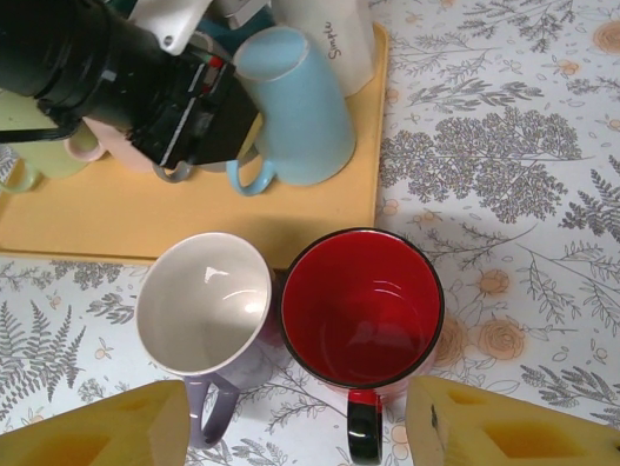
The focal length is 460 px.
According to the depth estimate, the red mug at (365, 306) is 32.4 cm from the camera.
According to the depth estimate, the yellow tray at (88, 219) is 42.4 cm from the camera.
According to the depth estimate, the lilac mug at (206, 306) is 32.4 cm from the camera.
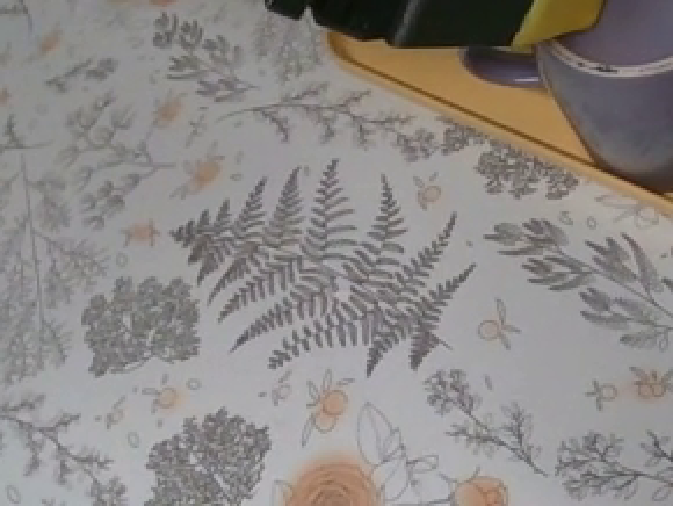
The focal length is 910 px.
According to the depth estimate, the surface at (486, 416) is 32.6 cm from the camera.
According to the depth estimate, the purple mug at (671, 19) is 27.8 cm from the camera.
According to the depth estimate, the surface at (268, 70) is 47.8 cm from the camera.
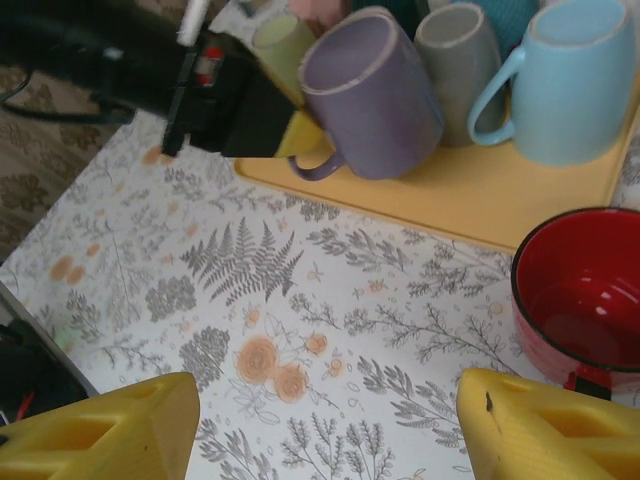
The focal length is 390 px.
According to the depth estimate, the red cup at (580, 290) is 26.1 cm from the camera.
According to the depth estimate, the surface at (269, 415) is 31.6 cm from the camera.
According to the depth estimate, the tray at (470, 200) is 33.8 cm from the camera.
